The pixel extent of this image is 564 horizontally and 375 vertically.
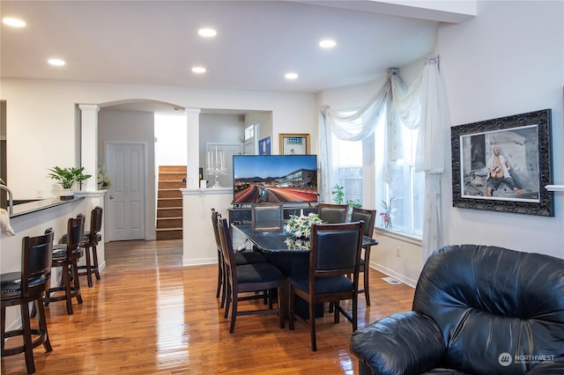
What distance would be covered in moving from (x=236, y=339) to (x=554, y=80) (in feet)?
10.0

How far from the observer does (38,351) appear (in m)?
2.81

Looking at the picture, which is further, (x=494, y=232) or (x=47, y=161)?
(x=47, y=161)

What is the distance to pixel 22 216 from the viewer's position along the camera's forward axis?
3180 millimetres

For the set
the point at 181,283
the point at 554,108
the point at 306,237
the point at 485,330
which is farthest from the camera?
the point at 181,283

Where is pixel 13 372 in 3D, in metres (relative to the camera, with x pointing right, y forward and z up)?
(-1.92, 2.49, -1.33)

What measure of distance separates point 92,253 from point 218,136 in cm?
440

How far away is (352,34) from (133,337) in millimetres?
3543

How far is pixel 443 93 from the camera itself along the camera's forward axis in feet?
10.6

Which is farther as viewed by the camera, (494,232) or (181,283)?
(181,283)

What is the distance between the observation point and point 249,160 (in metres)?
5.45

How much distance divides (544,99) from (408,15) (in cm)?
122

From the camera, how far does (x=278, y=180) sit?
5.50 m

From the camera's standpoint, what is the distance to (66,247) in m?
3.72

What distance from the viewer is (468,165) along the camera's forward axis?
297cm

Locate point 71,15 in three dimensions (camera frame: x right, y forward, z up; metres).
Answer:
(-1.84, 3.03, 1.51)

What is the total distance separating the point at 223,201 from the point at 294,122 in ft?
6.02

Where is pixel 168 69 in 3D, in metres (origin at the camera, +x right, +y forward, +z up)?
(-1.48, 4.55, 1.55)

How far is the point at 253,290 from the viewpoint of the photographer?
308 cm

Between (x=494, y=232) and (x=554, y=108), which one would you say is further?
(x=494, y=232)

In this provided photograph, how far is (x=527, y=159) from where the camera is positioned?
2.46 metres

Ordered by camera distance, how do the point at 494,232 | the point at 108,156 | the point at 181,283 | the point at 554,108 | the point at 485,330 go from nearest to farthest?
1. the point at 485,330
2. the point at 554,108
3. the point at 494,232
4. the point at 181,283
5. the point at 108,156

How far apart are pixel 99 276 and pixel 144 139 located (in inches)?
155
